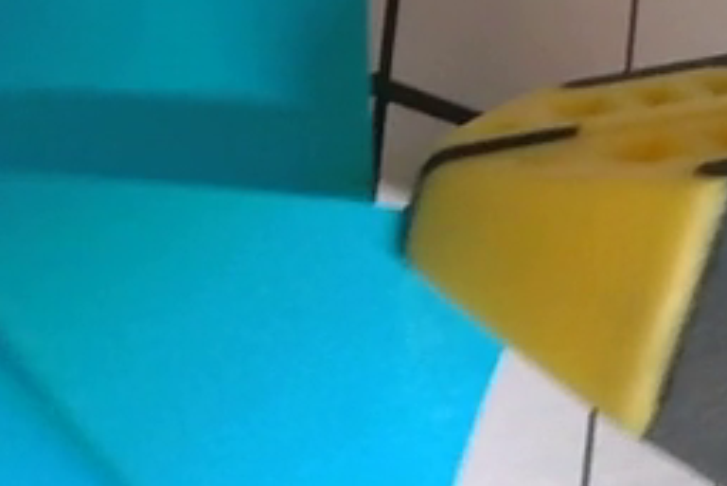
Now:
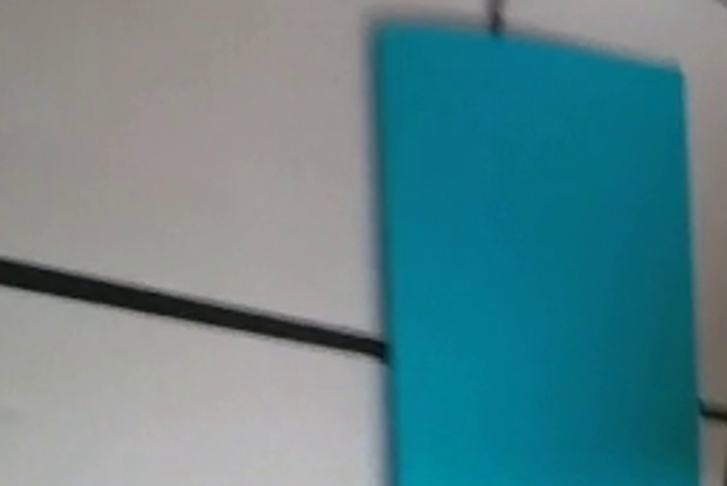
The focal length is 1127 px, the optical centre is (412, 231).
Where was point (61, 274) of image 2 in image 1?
out of view
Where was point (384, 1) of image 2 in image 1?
out of view
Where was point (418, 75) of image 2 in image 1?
out of view
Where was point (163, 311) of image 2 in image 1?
out of view
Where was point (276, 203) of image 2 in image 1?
out of view
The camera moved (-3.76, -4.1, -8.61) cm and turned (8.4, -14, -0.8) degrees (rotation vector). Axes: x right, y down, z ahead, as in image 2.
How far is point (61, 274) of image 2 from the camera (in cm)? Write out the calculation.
In image 1: out of view, so can't triangulate
Depth by eye ≈ 15.8 cm
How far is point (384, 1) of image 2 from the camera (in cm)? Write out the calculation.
In image 1: out of view, so can't triangulate
Depth by eye ≈ 19.9 cm
